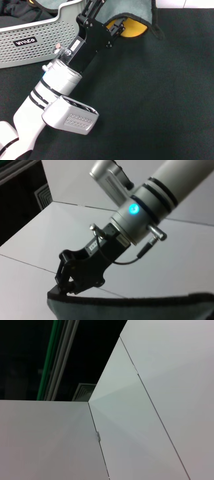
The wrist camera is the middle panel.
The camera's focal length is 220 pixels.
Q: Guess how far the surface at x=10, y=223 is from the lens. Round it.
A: 224 centimeters.
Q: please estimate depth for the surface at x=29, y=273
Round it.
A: 71 centimeters.
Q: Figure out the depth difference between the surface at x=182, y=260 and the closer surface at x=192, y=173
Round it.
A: 34 centimeters.
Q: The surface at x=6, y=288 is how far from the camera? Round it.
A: 68 centimeters.
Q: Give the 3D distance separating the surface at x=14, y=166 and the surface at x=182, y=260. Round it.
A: 194 centimeters.
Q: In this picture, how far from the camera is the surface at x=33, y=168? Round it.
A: 227 centimeters.
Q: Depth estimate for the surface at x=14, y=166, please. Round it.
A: 205 centimeters.
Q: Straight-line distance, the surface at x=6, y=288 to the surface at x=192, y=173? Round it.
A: 62 centimeters.
